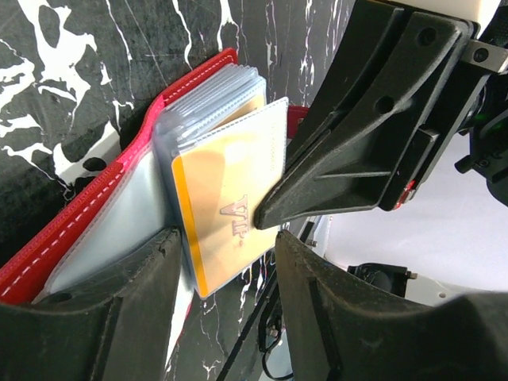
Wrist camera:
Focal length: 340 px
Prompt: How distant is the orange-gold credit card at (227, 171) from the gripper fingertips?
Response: 1.1 inches

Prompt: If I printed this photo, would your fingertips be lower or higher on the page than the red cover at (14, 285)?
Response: higher

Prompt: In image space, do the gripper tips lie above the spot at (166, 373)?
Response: yes

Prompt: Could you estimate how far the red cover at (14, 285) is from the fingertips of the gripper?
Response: 3.2 inches

